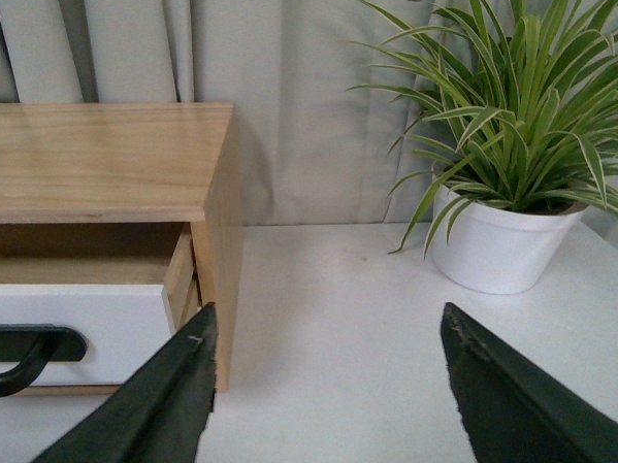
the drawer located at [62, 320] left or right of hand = left
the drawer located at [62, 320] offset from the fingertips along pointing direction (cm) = 10
